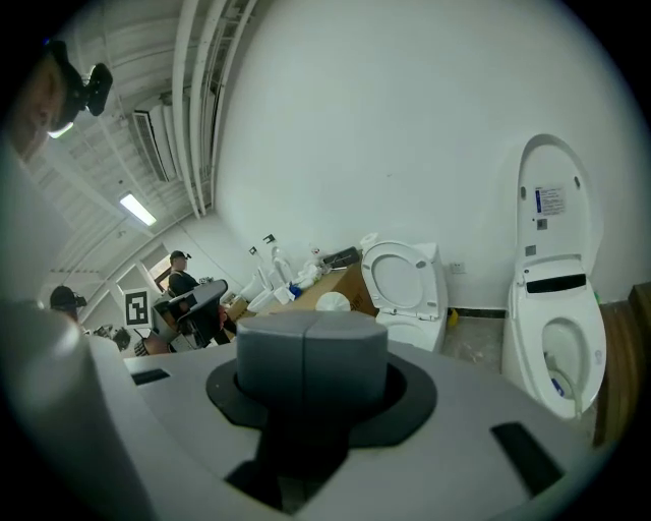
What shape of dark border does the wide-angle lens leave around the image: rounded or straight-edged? Rounded, with dark corners
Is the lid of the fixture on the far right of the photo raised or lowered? The lid is raised.
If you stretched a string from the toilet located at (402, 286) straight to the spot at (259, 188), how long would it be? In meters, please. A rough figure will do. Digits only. 1.6
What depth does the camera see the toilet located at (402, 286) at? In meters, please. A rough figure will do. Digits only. 0.7
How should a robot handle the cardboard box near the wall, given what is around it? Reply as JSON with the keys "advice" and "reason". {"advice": "Clear the items on and around the box first, then move it slowly.", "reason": "Loose items are crowded around it and could be knocked over."}
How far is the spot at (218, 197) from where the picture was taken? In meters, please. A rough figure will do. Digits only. 2.7
